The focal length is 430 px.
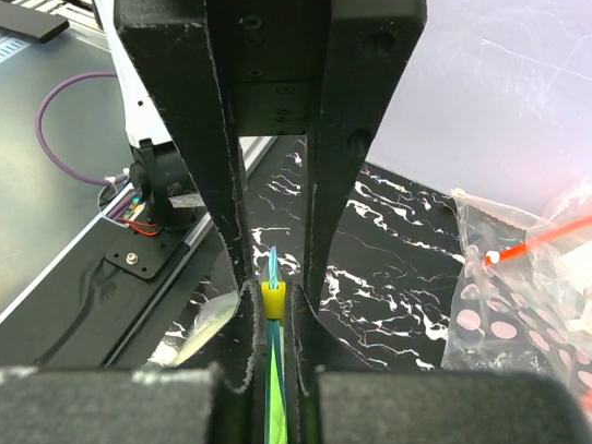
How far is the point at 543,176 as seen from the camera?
0.646 m

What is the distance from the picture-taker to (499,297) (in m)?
0.532

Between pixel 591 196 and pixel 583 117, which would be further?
pixel 591 196

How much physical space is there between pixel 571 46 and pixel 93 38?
75.4 centimetres

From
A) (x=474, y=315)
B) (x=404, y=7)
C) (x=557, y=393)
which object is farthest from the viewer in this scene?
(x=474, y=315)

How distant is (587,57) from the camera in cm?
52.3

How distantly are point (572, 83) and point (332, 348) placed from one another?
0.605 meters

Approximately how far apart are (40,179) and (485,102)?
0.624m

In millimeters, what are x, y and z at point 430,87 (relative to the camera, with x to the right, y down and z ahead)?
(193, -192, 625)

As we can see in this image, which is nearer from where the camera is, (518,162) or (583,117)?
(583,117)

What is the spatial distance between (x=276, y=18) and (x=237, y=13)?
0.034ft

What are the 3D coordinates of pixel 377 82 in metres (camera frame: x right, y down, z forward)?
(0.021, -0.037, 0.115)

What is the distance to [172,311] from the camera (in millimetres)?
494

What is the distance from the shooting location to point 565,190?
62.5 centimetres

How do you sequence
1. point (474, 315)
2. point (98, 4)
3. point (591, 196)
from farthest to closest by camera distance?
point (591, 196) > point (474, 315) > point (98, 4)

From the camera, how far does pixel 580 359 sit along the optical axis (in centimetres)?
48.6

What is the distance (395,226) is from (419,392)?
0.608m

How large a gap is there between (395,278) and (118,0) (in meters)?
0.520

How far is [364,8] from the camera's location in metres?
0.097

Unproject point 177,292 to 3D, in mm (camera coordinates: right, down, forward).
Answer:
(-144, 86, 510)

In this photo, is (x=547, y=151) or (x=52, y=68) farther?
(x=52, y=68)

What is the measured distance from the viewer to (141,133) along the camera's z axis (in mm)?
428

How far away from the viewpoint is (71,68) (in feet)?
2.368
